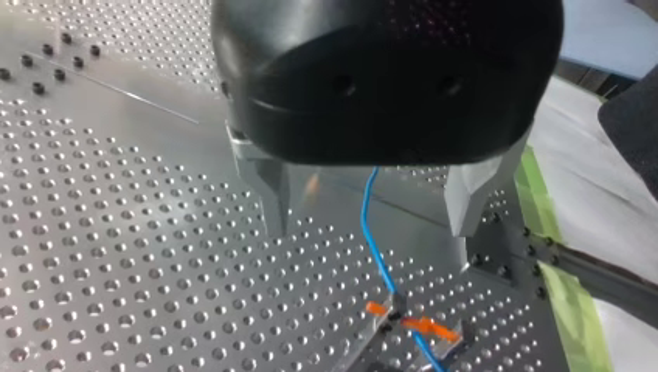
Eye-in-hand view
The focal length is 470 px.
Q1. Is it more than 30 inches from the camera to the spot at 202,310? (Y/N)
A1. N

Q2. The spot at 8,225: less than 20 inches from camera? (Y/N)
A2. Y

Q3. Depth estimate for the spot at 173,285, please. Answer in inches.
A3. 12.7 inches

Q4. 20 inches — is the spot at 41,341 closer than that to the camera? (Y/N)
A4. Y

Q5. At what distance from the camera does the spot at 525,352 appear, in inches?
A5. 15.8 inches

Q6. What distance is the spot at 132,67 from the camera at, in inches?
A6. 19.1 inches

